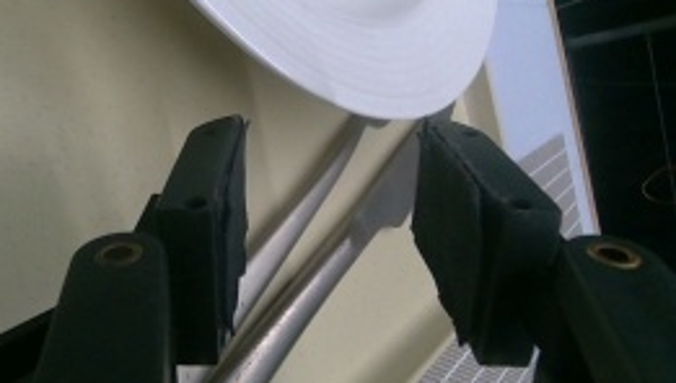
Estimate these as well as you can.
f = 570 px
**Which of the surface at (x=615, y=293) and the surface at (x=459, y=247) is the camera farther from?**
The surface at (x=459, y=247)

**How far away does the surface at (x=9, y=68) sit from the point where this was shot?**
10.3 centimetres

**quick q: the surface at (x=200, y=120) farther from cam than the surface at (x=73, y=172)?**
Yep

